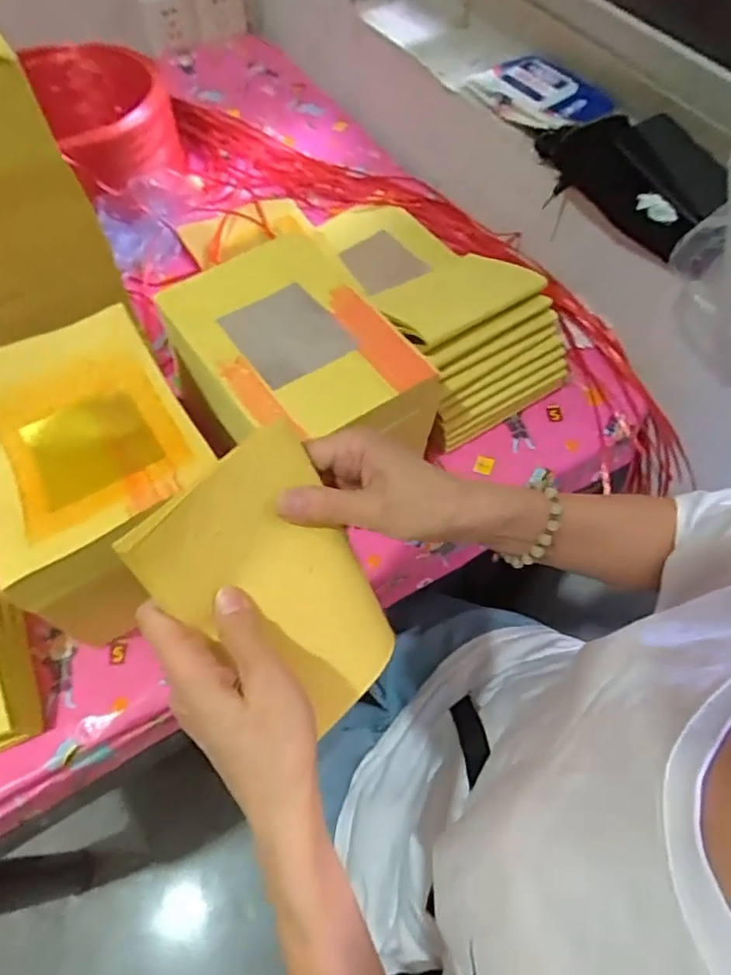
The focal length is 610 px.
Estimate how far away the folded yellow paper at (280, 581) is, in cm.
34.3
